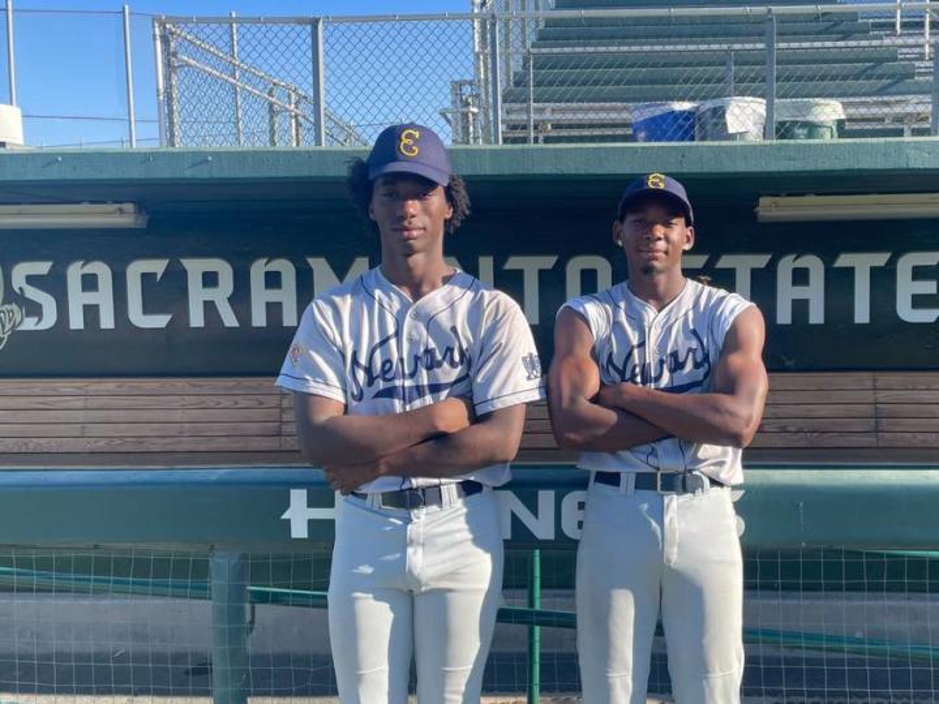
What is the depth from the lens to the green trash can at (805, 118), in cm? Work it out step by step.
Edge pixels: (774, 117), (846, 117)
Actual span across the view ~ 32.4 cm
Apparent span = 846 - 774 = 72 px
Focal length ~ 920 px
Depth = focal length * actual span / apparent span = 920 * 32.4 / 72 = 414.0 cm
